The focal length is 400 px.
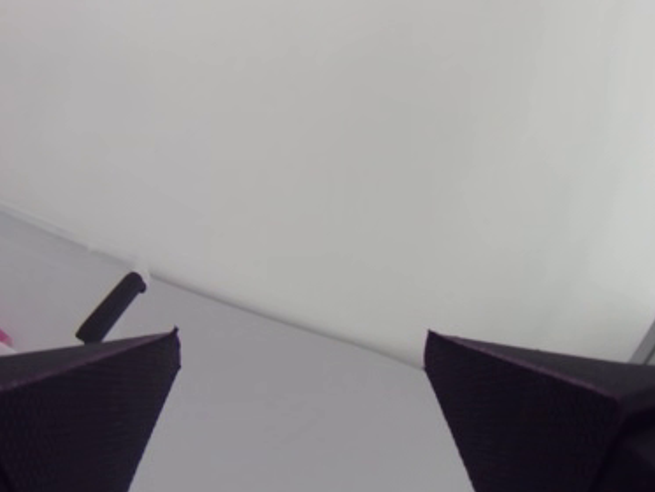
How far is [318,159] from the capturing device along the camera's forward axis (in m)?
0.59

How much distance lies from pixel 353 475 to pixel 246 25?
0.62 metres

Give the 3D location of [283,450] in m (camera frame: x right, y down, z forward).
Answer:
(-0.049, 0.240, 0.424)

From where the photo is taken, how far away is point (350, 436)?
0.48 metres

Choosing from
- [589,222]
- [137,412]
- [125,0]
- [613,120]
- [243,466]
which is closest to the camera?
[137,412]

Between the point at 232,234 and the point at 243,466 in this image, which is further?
the point at 232,234

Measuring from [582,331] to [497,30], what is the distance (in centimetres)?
61.1

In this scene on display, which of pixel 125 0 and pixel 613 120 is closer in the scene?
pixel 125 0

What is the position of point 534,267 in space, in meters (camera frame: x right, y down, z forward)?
(0.377, 0.041, 0.657)

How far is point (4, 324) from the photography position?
39.0cm

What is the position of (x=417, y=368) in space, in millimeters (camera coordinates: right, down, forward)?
(163, 220, 685)

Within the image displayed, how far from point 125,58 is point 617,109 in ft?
2.77

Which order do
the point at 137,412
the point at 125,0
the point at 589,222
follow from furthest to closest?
the point at 589,222 → the point at 125,0 → the point at 137,412

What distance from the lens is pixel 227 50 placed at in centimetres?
53.0

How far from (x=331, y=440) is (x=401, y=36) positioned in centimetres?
56.7

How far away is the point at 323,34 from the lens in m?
0.53

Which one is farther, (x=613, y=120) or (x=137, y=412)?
(x=613, y=120)

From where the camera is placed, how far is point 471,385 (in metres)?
0.08

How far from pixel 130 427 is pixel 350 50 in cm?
57.0

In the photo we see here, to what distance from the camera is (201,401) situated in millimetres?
446

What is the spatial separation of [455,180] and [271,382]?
0.41 m

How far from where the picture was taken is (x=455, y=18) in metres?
0.51

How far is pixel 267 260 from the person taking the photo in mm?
648
